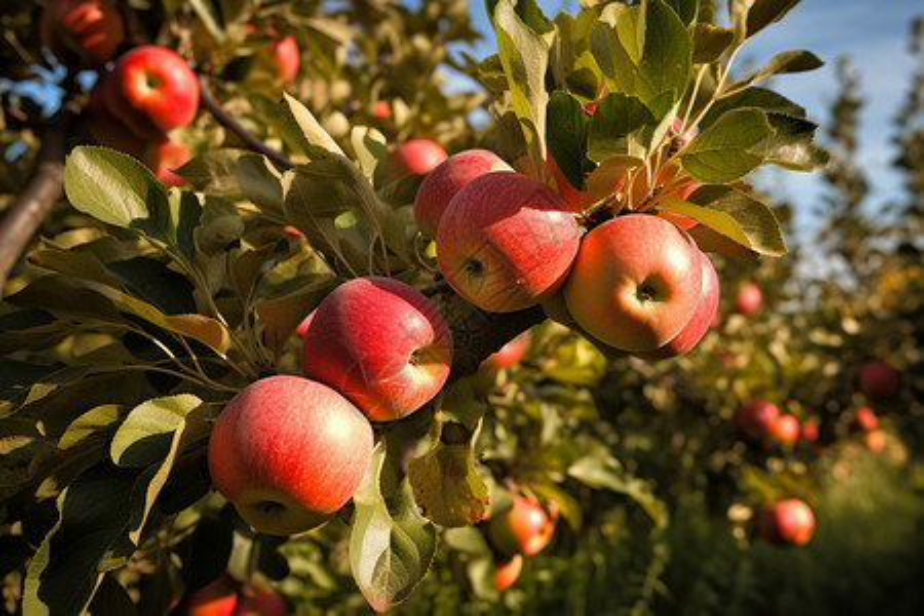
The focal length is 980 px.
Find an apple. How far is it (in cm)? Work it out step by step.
Pixel: (288, 452)
Edge pixels: (214, 483), (366, 419)
Span in the image = sqrt((366 - 214)**2 + (483 - 419)**2) = 165 px
True span ~ 7.7 cm
Depth = focal length * true span / span in the image = 980 * 7.7 / 165 = 45.7 cm
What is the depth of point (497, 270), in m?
0.46
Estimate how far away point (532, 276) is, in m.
0.46
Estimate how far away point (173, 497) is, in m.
0.50
